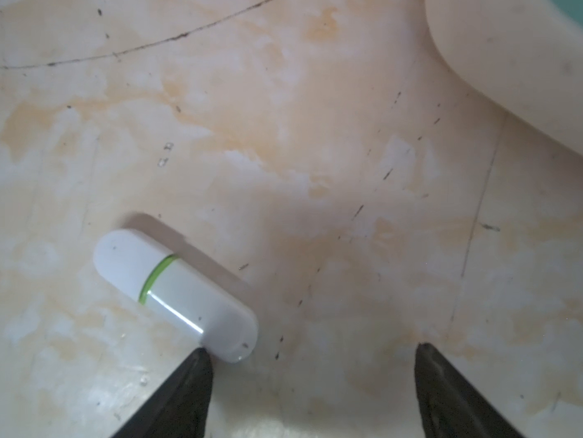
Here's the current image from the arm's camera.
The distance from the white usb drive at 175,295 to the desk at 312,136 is seven centimetres.
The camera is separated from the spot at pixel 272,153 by ten centimetres.
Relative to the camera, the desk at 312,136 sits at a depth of ten centimetres.
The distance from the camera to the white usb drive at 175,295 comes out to ten centimetres.
